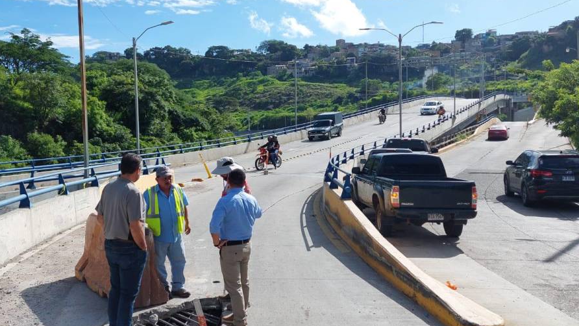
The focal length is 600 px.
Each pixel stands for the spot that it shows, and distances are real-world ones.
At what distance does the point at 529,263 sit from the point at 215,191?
37.4 feet

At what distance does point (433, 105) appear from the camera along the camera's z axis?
76.6m

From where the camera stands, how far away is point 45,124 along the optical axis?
44.5 meters

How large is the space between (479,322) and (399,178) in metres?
7.97

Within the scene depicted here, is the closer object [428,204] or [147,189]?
[147,189]

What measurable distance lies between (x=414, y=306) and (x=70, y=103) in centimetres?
4356

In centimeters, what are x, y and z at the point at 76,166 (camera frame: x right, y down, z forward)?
(-1047, 18, 2874)

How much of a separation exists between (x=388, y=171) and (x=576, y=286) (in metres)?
5.65

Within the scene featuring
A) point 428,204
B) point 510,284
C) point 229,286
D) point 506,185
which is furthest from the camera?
point 506,185

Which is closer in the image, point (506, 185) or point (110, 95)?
point (506, 185)

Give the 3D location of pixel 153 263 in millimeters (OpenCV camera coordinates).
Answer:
(-1600, 1180, 6932)

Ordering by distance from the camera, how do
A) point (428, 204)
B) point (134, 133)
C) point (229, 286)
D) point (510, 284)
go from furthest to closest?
point (134, 133), point (428, 204), point (510, 284), point (229, 286)

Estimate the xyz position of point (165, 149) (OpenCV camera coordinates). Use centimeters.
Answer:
(-1022, -110, 4863)

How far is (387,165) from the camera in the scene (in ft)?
47.0

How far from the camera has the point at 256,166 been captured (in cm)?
2971

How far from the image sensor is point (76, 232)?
1198cm

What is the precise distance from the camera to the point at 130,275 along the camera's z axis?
5509 millimetres

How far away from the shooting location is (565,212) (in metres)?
17.5

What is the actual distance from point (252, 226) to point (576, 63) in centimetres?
3041

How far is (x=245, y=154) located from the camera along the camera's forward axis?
44.0 metres

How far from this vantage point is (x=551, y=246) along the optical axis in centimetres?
1259

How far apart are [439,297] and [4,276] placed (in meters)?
5.88

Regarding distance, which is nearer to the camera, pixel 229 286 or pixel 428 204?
pixel 229 286
